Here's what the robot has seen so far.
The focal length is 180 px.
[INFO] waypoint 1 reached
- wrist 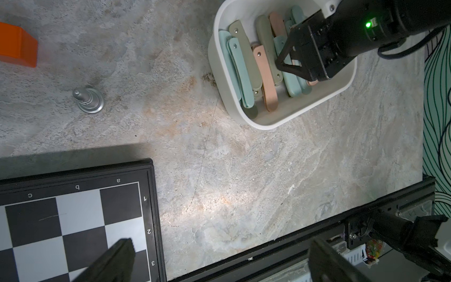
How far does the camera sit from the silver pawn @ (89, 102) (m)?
0.191m

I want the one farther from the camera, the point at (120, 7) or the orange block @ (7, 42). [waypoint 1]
The point at (120, 7)

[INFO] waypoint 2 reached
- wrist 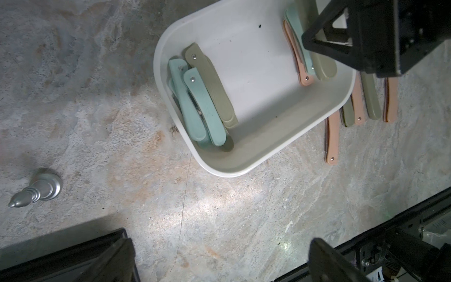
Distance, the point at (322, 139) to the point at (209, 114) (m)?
0.215m

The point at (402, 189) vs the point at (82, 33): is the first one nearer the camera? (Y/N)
N

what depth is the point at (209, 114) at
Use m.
0.229m

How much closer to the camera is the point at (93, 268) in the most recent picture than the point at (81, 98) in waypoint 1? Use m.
0.106m

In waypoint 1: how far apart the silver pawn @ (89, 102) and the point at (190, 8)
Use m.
0.185m

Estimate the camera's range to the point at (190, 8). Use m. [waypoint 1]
0.264m

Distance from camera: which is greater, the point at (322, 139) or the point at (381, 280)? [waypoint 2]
The point at (381, 280)

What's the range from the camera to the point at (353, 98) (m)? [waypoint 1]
0.415m

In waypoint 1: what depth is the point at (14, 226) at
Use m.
0.165m

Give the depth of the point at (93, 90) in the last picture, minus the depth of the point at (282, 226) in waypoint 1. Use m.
-0.144m

